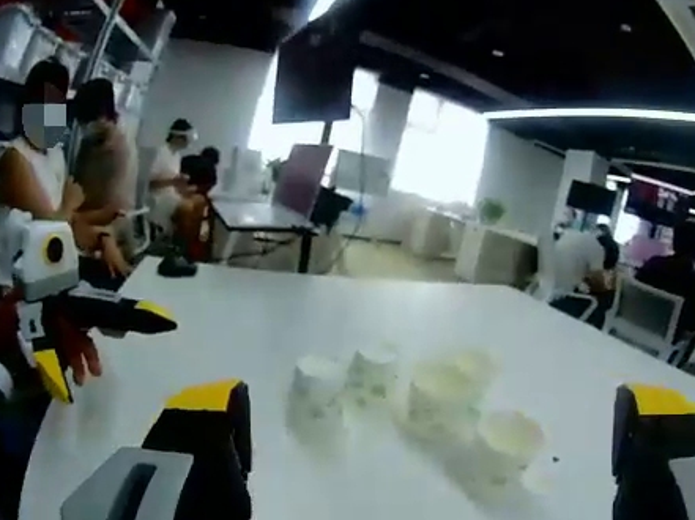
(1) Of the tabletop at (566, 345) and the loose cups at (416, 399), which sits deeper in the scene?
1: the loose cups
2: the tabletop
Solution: 2
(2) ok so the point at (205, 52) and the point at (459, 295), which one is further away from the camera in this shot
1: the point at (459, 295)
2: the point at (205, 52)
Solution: 2
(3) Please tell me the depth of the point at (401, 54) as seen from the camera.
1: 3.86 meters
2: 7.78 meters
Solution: 1
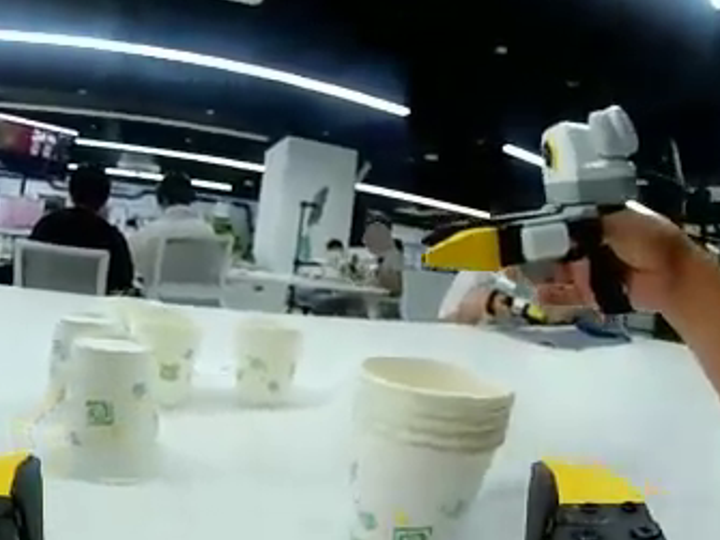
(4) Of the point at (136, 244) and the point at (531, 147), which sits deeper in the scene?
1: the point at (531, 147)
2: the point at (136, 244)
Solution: 1
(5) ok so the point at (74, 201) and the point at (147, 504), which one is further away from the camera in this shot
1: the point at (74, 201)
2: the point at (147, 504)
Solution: 1
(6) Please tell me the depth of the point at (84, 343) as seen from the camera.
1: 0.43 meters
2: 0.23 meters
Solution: 2
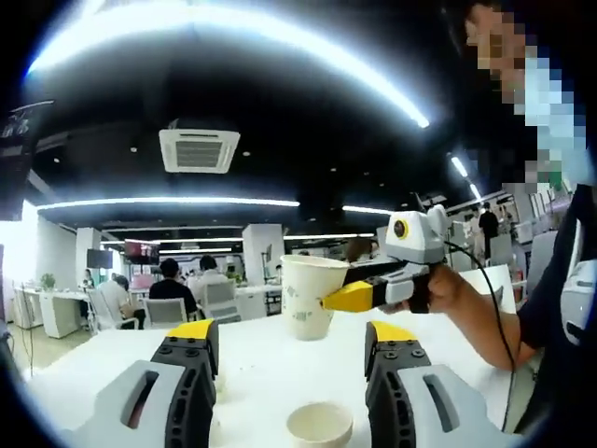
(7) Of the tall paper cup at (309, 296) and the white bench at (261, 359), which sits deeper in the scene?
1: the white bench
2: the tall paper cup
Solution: 1
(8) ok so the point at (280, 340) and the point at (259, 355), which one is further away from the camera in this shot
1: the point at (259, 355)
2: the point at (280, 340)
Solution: 2
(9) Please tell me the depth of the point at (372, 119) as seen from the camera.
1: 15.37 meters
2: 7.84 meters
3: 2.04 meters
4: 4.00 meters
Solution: 3
